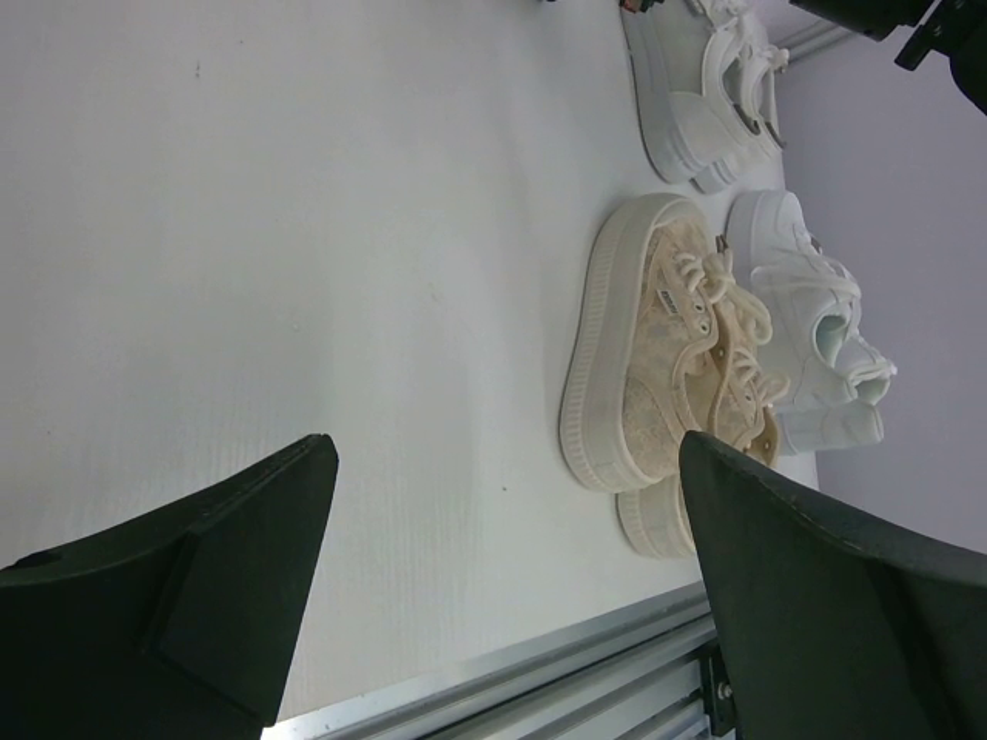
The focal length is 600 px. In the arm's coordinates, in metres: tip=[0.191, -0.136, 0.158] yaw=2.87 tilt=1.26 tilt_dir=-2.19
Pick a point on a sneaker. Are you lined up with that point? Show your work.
Sneaker: at (650, 332)
Spot straight below the gripper: (250, 475)
Offset right in the picture ≈ 0.228 m
Offset up in the picture ≈ 0.099 m
Picture right, in the arm's axes = (cos(yaw), sin(yaw)) = (cos(2.87), sin(2.87)) = (-0.963, 0.268)
Picture up, in the arm's axes = (-sin(yaw), cos(yaw)) = (-0.268, -0.963)
Move = offset right × picture right + offset up × picture up = 0.228 × (-0.963, 0.268) + 0.099 × (-0.268, -0.963) = (-0.246, -0.034) m
Goal = tip + move = (0.191, -0.136) + (-0.246, -0.034) = (-0.055, -0.170) m
Length of the move = √((-0.246)² + (-0.034)²) = 0.248 m
Lined up (within 0.02 m)? 0.248 ≥ 0.02, so no
